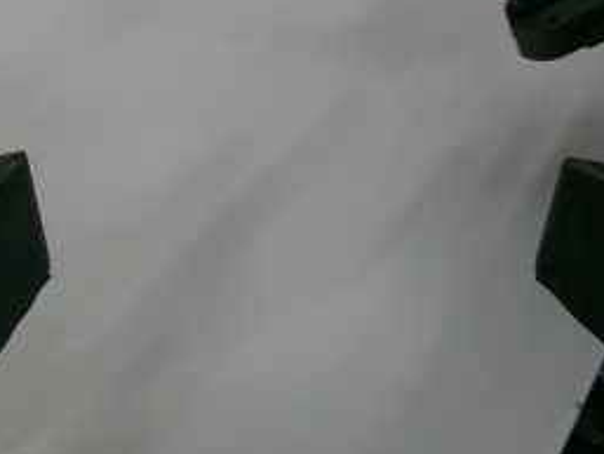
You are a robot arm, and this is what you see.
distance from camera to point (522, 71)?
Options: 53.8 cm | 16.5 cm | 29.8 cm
29.8 cm
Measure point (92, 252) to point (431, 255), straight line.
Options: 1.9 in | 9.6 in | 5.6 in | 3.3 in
5.6 in
